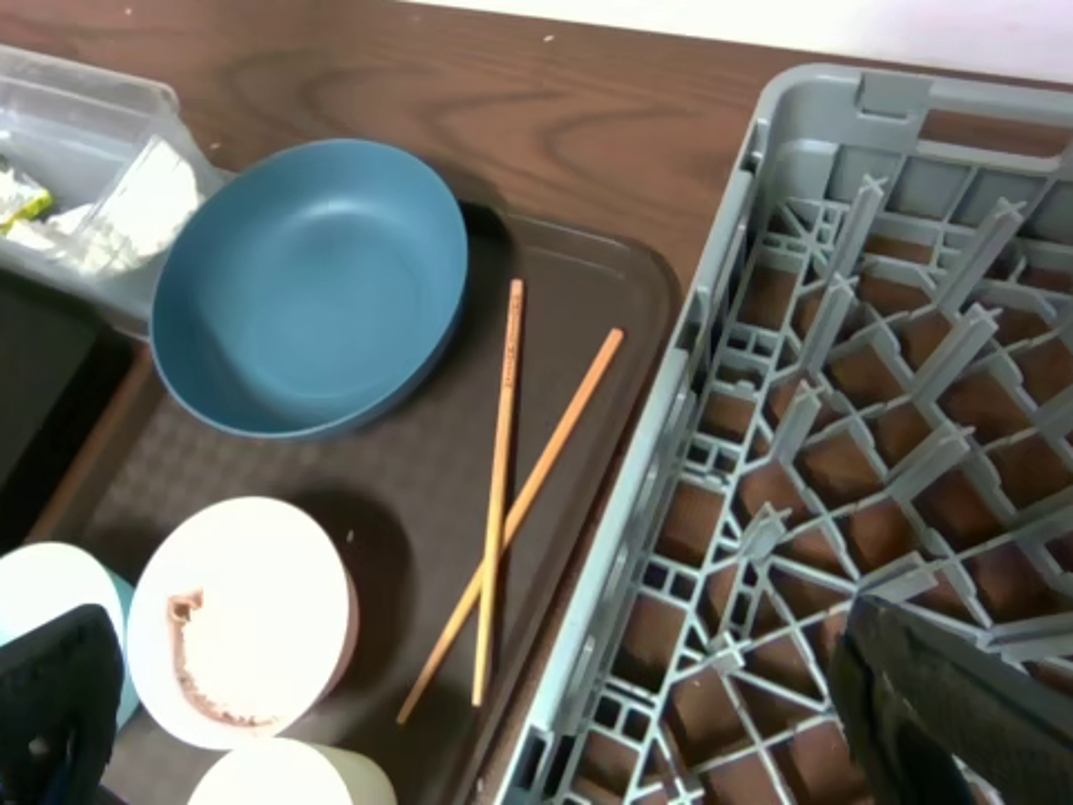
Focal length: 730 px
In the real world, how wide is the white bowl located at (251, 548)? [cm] about 12.1 centimeters
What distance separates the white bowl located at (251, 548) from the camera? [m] about 0.400 meters
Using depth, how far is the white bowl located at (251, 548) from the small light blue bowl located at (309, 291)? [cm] about 17.4 centimeters
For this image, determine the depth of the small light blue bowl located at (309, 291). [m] about 0.480 meters
